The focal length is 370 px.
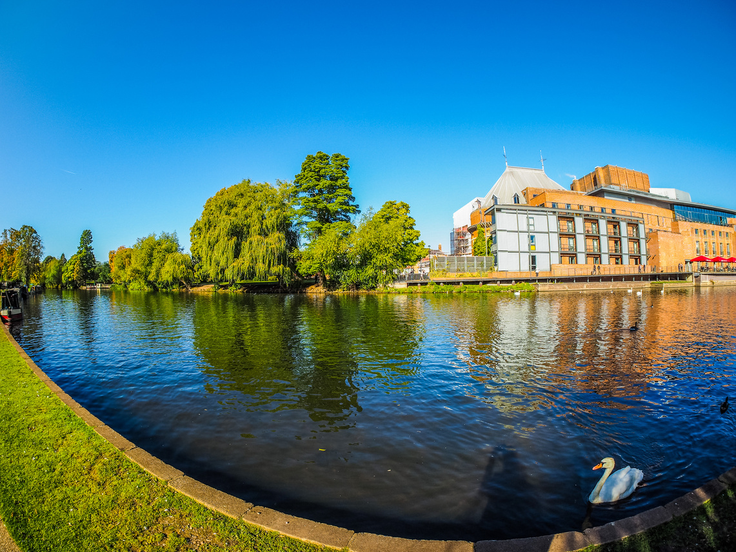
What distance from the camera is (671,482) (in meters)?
4.91

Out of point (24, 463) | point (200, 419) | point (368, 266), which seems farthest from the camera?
point (368, 266)

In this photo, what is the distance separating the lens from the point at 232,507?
3.78 metres

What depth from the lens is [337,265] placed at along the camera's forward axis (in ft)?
147

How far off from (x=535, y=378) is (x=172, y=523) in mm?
8637

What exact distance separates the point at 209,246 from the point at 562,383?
44353 millimetres

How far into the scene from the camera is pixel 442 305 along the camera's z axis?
2916cm

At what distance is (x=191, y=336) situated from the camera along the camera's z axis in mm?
16516

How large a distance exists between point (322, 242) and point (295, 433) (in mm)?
37691

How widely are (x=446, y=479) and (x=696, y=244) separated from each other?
94276 mm

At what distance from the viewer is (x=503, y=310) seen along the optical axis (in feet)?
83.8

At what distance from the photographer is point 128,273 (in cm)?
6950

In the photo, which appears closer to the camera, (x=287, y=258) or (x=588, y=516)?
(x=588, y=516)

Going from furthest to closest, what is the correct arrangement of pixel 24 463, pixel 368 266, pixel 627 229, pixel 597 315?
pixel 627 229, pixel 368 266, pixel 597 315, pixel 24 463

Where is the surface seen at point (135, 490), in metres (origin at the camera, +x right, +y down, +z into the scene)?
(-2.58, 2.37, 4.05)

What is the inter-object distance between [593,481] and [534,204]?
65.7m

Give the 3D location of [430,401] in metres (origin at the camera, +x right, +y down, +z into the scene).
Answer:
(1.36, 2.74, 7.98)

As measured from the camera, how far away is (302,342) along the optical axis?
47.8 ft

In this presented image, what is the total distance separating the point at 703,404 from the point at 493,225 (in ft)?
167

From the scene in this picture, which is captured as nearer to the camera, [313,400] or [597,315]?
[313,400]

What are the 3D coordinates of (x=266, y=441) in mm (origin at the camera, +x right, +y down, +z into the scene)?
(-1720, 2811, 6219)

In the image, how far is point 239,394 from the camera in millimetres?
8609

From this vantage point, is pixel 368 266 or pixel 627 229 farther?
pixel 627 229
